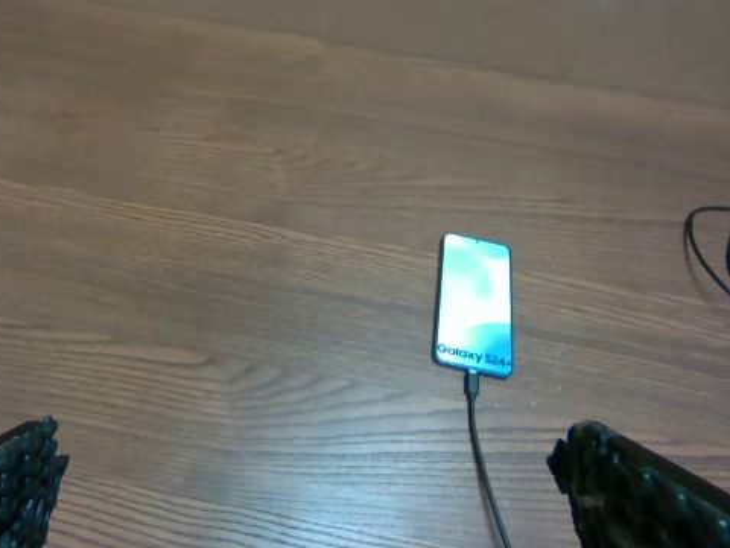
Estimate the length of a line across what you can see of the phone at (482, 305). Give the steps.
Physical size ~ 7.8 cm
Edge pixels: (437, 305), (511, 305)
Size in the image = 511 - 437 = 74 px
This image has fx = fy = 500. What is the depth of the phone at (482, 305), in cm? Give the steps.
Depth = focal length * physical size / size in the image = 500 * 7.8 / 74 = 52.7 cm
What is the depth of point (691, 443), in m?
0.446
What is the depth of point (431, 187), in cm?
59.4
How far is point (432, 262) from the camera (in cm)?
53.3
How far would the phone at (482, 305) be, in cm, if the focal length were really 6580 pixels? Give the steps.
Depth = focal length * physical size / size in the image = 6580 * 7.8 / 74 = 693.6 cm
